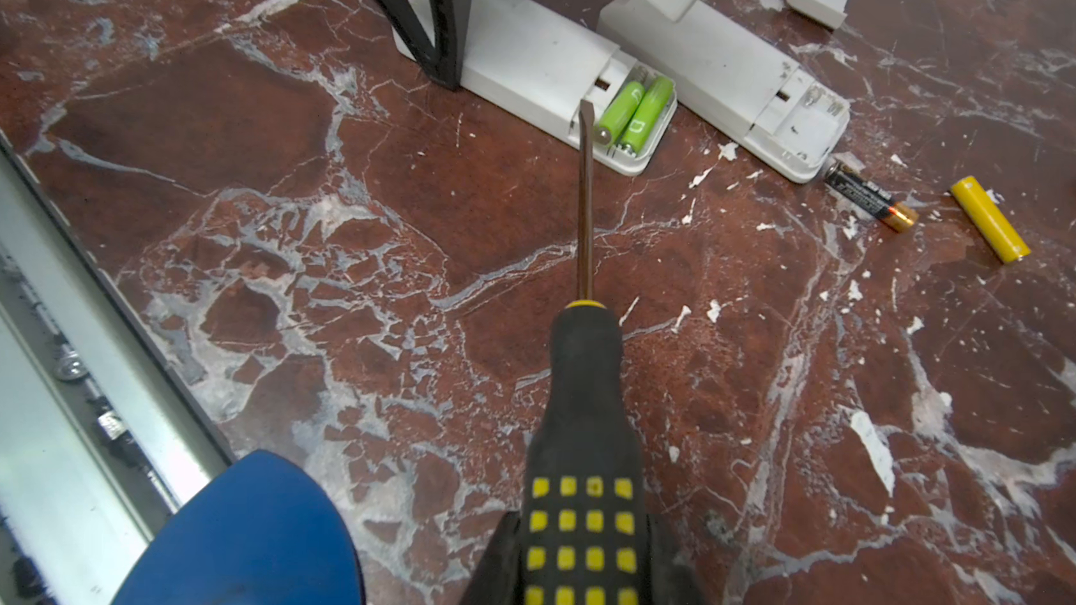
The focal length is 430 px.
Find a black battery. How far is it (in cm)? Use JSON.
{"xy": [870, 196], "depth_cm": 20.3}
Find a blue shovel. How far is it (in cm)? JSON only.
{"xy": [246, 563], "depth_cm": 11.6}
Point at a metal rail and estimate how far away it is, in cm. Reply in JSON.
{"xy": [80, 326], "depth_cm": 13.9}
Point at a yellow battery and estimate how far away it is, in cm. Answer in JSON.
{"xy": [988, 219], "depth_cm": 20.8}
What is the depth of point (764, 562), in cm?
14.0
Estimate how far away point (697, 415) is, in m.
0.157
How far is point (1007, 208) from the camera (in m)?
0.224
